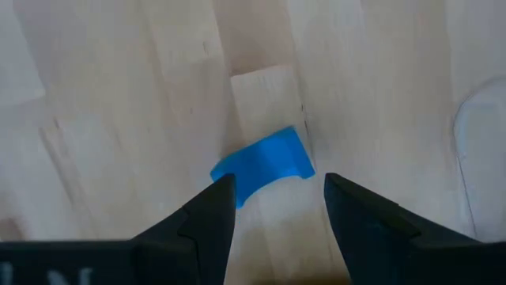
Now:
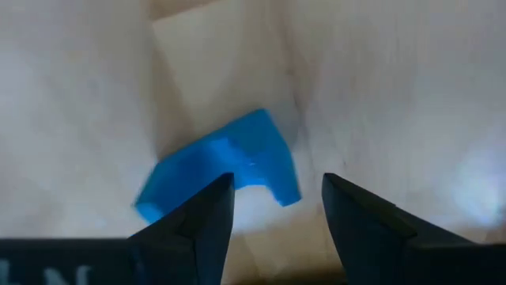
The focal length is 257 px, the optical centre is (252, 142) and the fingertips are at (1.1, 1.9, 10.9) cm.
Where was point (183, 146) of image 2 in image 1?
[238, 150]
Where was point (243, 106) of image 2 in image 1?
[278, 125]
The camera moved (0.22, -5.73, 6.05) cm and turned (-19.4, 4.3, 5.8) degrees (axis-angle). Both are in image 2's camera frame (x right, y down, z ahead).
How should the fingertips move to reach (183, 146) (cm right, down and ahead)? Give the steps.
Same point in image 1: (238, 150)
Lens distortion: small
Without the rotation = (238, 150) rotated by (19.4, -4.3, -5.8) degrees = (214, 63)
Parallax in y = 63 − 146 = -83 px
Pixels from centre = 63 − 142 = -79 px
Depth = (focal length × move down − pixels from centre × move ahead) ÷ parallax = (257 × (-5.73) − (-79) × 6.05) ÷ (-83) = (-1472.61 − (-477.95)) ÷ (-83) = -994.66 ÷ (-83) = 12.0 cm
Right of the camera = (x − centre x) × depth ÷ focal length = (183 − 252) × 12.0 ÷ 257 = -3.2 cm
Down from the camera = (y − centre y) × depth ÷ focal length = (146 − 142) × 12.0 ÷ 257 = 0.2 cm
Offset = (right, down, depth) − fingertips = (-3.2, 0.2, 12.0) − (1.1, 1.9, 10.9) = (-4.3, -1.7, 1.1) cm
Between the fingers? no
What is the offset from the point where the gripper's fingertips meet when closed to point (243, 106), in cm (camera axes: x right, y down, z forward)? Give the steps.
Same point in image 1: (278, 125)
Lens distortion: small
Without the rotation = (278, 125) rotated by (19.4, -4.3, -5.8) degrees = (253, 31)
Parallax in y = 31 − 106 = -75 px
Pixels from centre = 31 − 142 = -111 px
Depth = (focal length × move down − pixels from centre × move ahead) ÷ parallax = (257 × (-5.73) − (-111) × 6.05) ÷ (-75) = (-1472.61 − (-671.55)) ÷ (-75) = -801.06 ÷ (-75) = 10.7 cm
Right of the camera = (x − centre x) × depth ÷ focal length = (243 − 252) × 10.7 ÷ 257 = -0.4 cm
Down from the camera = (y − centre y) × depth ÷ focal length = (106 − 142) × 10.7 ÷ 257 = -1.5 cm
Offset = (right, down, depth) − fingertips = (-0.4, -1.5, 10.7) − (1.1, 1.9, 10.9) = (-1.5, -3.4, -0.2) cm
Between the fingers? no
